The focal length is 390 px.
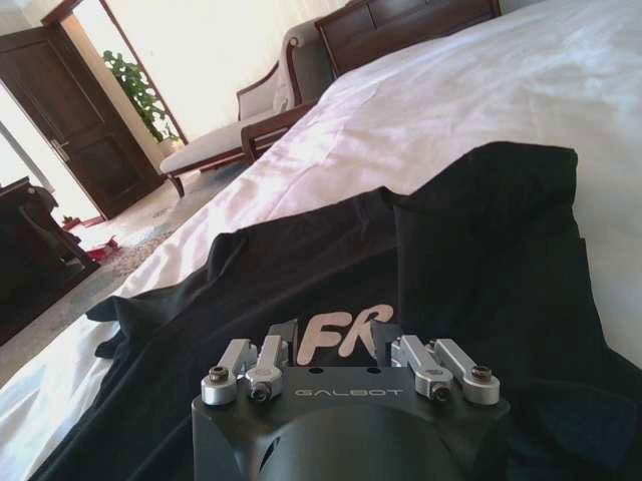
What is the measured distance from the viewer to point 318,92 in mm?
3081

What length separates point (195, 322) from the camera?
1.183 ft

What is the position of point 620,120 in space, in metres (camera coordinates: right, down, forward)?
(0.302, -0.122, 0.387)

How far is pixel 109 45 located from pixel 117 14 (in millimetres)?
441

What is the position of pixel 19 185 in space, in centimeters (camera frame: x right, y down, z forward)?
(-210.1, -40.7, 275.7)

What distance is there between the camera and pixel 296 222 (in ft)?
1.551

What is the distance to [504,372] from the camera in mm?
206

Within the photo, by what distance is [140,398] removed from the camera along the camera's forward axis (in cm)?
29.3

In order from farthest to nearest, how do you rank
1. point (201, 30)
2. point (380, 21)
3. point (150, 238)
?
point (201, 30)
point (150, 238)
point (380, 21)

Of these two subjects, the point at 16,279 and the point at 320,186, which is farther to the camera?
the point at 16,279

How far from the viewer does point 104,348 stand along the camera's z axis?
0.410m

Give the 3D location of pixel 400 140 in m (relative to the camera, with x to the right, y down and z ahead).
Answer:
(0.127, -0.155, 0.592)

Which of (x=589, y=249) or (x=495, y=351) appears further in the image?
(x=589, y=249)

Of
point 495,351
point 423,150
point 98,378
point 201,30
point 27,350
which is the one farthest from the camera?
point 201,30

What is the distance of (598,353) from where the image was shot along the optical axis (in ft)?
0.659

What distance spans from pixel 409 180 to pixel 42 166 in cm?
490.2

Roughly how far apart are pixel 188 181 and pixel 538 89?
172.16 inches

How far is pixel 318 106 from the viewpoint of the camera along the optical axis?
1213mm

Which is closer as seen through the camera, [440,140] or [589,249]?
[589,249]

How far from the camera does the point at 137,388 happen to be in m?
0.303

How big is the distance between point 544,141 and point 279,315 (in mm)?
330

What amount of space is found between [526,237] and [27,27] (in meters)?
5.512

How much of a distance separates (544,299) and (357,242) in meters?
0.191
